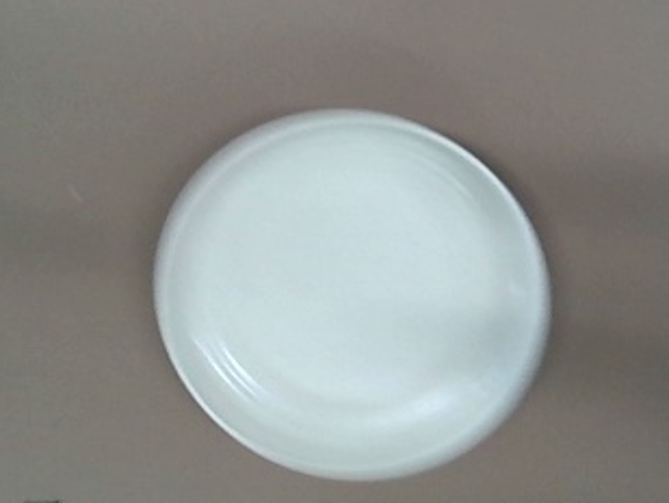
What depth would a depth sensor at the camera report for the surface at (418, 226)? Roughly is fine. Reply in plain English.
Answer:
Its depth is about 43 cm.
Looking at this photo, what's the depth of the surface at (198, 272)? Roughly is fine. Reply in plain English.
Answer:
Around 45 cm.
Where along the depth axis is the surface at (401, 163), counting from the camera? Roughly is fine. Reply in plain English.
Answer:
42 cm from the camera.
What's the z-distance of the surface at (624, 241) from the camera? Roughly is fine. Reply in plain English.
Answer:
The depth is 43 cm.
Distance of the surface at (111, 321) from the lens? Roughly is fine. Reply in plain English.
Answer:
Estimated at 47 cm.
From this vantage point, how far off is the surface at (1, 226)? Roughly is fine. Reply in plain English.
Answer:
I'd estimate 46 cm.
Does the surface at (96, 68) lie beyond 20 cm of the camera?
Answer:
Yep
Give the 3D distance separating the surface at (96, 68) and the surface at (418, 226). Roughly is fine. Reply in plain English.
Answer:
18 cm or so.
